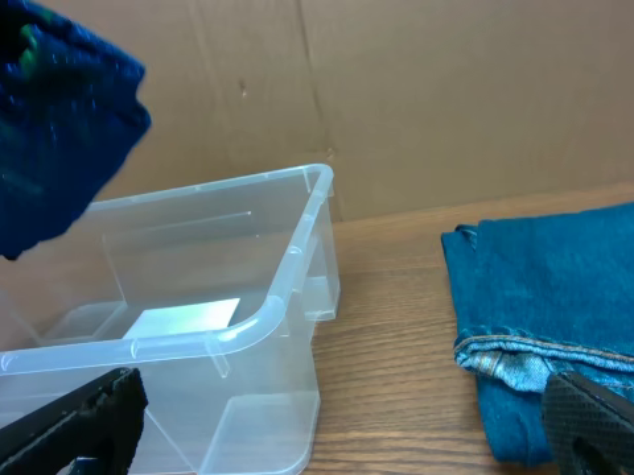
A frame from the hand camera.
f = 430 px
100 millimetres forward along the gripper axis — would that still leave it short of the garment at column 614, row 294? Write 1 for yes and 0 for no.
1
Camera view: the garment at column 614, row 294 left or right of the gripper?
From what I can see, right.
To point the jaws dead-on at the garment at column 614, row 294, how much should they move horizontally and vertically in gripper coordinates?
You'd move 198 millimetres to the right and 97 millimetres down.
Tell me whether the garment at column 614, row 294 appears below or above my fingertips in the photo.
The garment at column 614, row 294 appears above the fingertips in the photo.
